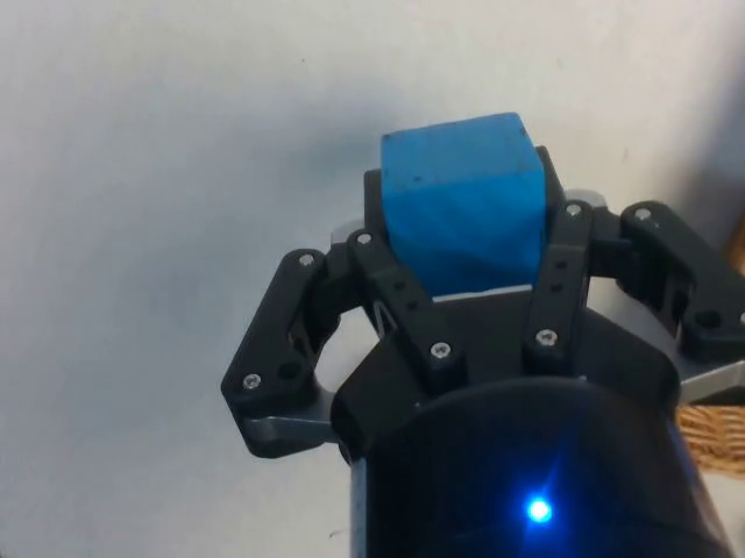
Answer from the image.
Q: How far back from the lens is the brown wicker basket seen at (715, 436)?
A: That's 0.379 m.
